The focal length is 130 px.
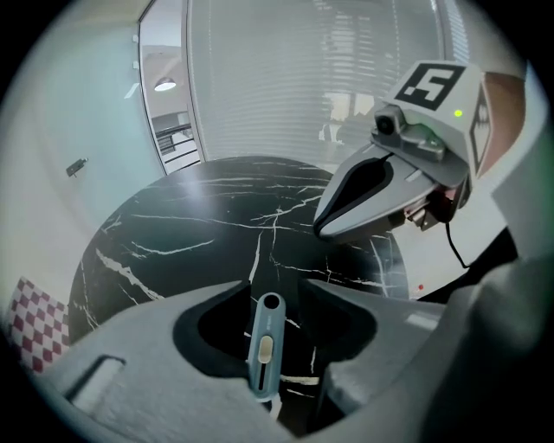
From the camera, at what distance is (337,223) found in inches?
4.39

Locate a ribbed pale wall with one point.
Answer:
(286, 79)

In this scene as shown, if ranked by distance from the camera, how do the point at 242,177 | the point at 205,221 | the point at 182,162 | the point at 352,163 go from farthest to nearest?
the point at 182,162, the point at 242,177, the point at 205,221, the point at 352,163

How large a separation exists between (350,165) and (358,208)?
2.30 inches

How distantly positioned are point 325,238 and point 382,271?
0.123 m

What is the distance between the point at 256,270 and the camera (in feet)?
0.536

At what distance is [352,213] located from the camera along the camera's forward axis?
104mm

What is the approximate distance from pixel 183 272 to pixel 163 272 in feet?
0.131

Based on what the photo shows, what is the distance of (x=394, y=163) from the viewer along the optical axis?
9.1 cm

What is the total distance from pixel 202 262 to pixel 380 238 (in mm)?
293

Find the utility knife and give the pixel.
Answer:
(264,347)

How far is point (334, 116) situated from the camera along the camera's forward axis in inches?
14.33

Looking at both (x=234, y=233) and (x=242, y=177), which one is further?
(x=242, y=177)

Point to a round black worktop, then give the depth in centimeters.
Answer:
(191, 234), 21.0 centimeters

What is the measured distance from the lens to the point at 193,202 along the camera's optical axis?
11.36 inches

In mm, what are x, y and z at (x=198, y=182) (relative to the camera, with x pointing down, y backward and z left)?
(-120, -376, 252)

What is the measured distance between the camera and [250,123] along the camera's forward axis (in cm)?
51.2

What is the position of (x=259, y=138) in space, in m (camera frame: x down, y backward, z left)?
(-0.375, -0.542, 0.082)

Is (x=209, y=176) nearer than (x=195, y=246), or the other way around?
(x=195, y=246)

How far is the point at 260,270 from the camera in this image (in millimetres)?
163
